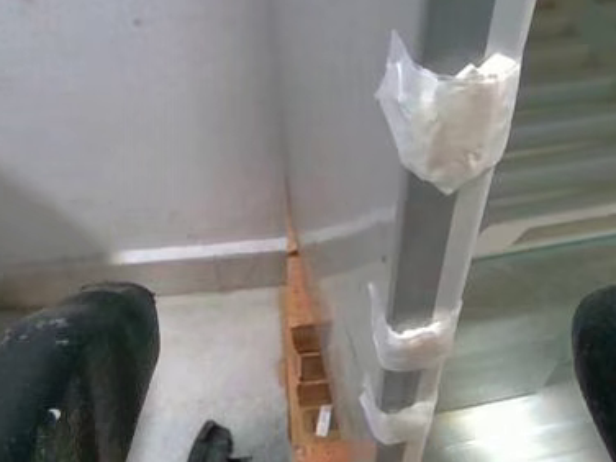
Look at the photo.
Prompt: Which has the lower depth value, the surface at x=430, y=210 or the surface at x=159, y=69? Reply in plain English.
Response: For the surface at x=430, y=210 versus the surface at x=159, y=69, closer to the camera is the surface at x=430, y=210.

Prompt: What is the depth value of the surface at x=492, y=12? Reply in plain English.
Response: The camera is separated from the surface at x=492, y=12 by 17.0 cm.

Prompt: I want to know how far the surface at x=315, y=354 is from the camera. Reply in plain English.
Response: The surface at x=315, y=354 appears at a camera distance of 67.9 cm.

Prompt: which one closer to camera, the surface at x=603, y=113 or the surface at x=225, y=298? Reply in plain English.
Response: The surface at x=603, y=113 and the surface at x=225, y=298 differ in depth, and the closer of them is the surface at x=603, y=113.

